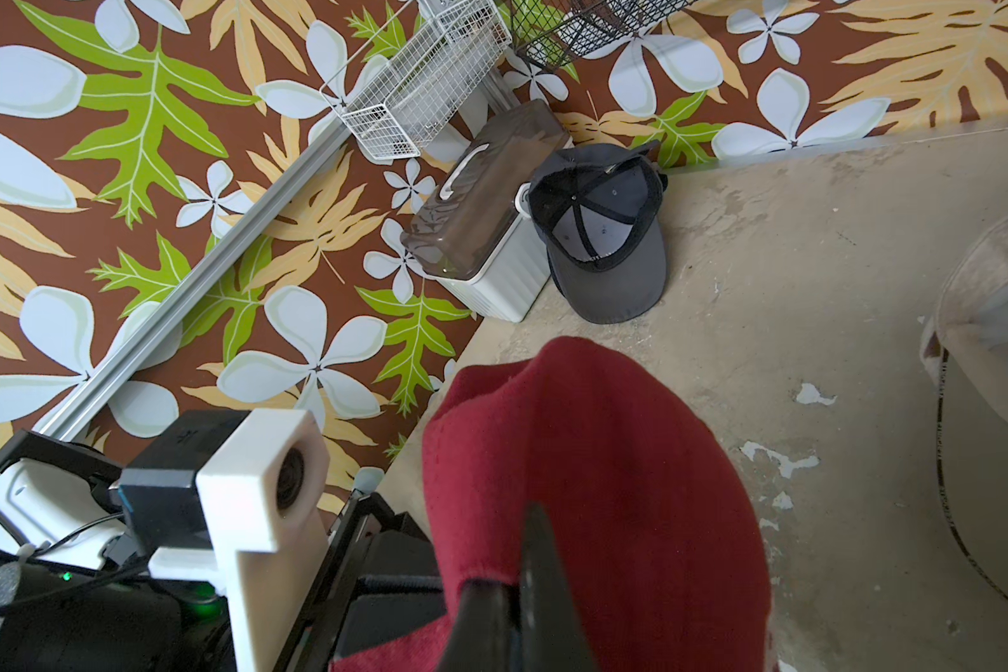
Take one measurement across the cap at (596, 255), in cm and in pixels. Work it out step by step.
Actual size: about 24.8 cm
Edges: (593, 144), (599, 322)
Size in pixels = sqrt((599 - 593)^2 + (322 - 144)^2) = 178 px
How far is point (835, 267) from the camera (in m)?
0.463
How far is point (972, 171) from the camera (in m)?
0.434
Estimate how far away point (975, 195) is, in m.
0.417
